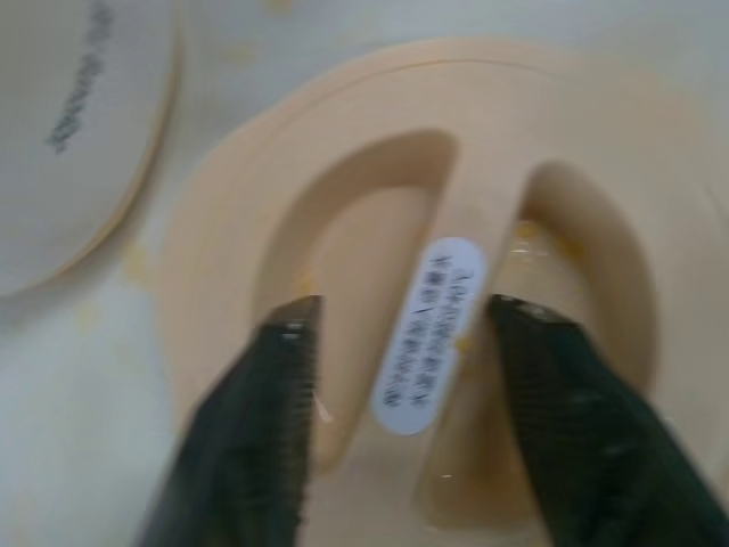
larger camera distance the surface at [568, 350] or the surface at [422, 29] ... the surface at [422, 29]
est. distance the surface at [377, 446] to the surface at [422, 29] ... 0.100 m
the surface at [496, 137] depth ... 0.095 m
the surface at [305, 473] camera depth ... 0.089 m
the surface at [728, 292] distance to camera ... 0.084 m
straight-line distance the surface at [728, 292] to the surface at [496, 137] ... 0.053 m
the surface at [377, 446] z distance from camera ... 0.093 m
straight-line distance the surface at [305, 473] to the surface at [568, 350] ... 0.056 m
